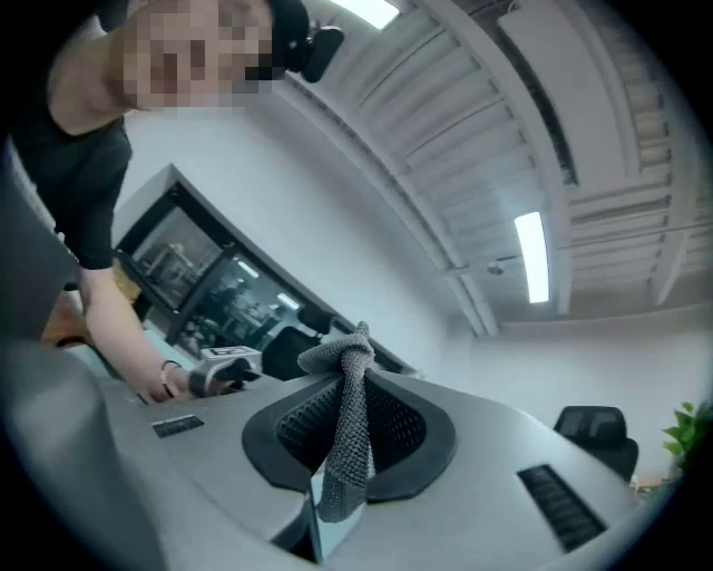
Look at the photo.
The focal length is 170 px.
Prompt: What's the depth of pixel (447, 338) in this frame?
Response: 2.98 metres

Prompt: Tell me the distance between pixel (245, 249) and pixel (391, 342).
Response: 2.13 metres

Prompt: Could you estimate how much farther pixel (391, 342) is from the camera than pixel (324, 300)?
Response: 0.43 metres

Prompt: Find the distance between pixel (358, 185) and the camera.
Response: 2.19 metres

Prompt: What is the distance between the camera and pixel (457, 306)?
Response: 2.98 metres

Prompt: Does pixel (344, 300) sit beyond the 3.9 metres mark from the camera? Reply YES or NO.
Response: NO

